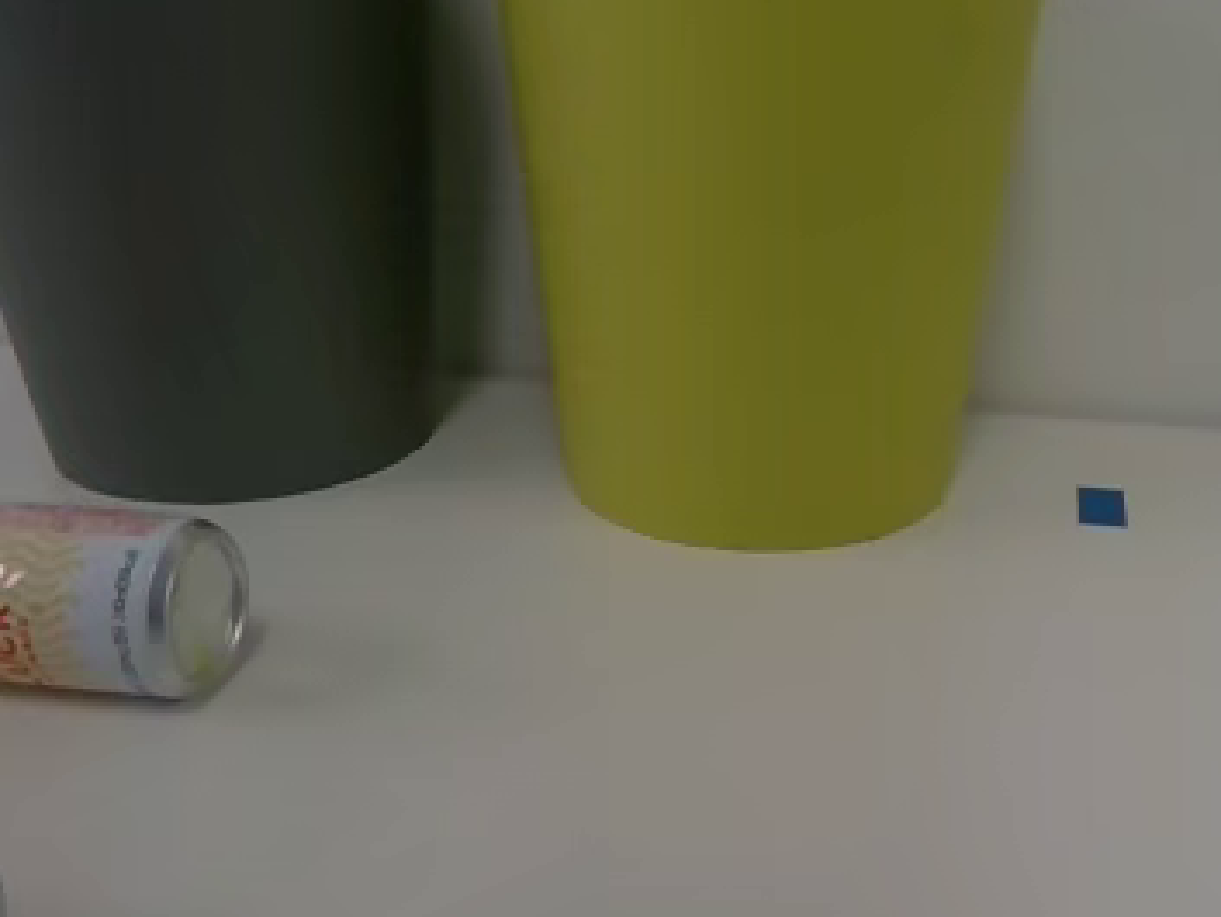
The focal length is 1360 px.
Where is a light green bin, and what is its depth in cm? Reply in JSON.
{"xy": [766, 202], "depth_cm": 43.2}
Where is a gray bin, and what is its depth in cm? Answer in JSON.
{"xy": [205, 167], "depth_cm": 45.7}
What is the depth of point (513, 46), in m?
0.45
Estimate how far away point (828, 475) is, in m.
0.49
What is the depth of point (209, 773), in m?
0.37
